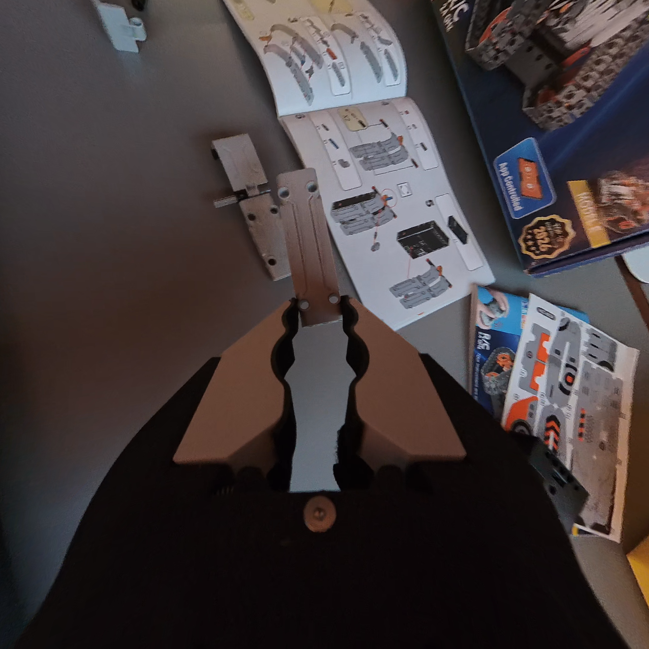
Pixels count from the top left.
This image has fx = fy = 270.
Input: Distance, the grey assembly at (253, 207) to the open instruction booklet at (379, 196)?
Output: 4.0 inches
Input: What distance is the sticker sheet at (569, 414) from the camera at?
Output: 9.1 inches
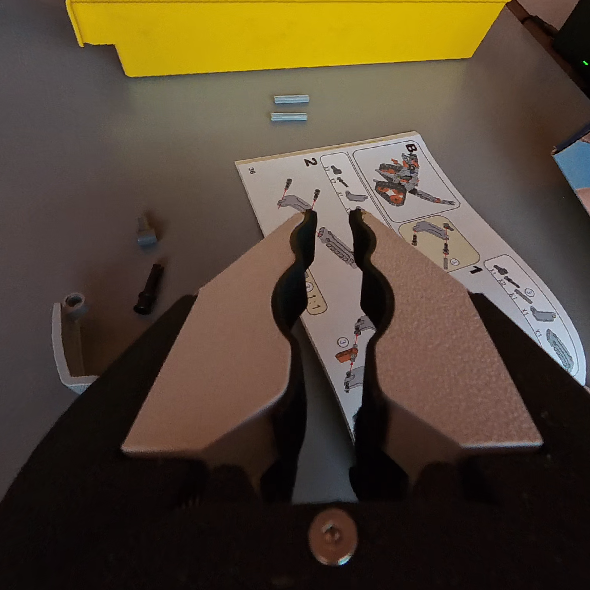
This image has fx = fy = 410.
Input: Distance, pixel (18, 160) to the instruction sheet at (407, 209)?
Output: 8.2 inches
Input: What distance is the instruction sheet at (407, 209) from the camera at?
Output: 9.1 inches
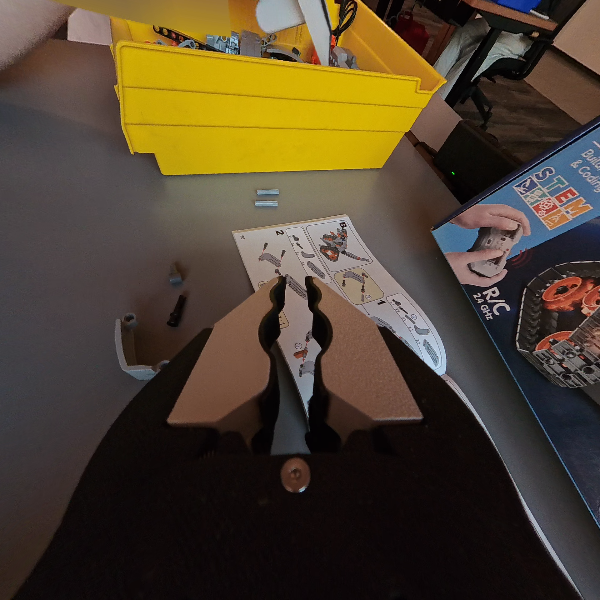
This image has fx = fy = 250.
Input: Distance, the small grey connector at (175, 274) to the black pin at (177, 310)?
Output: 1.2 inches
Input: What distance is the grey table at (81, 227) from the camera at?
Output: 7.8 inches
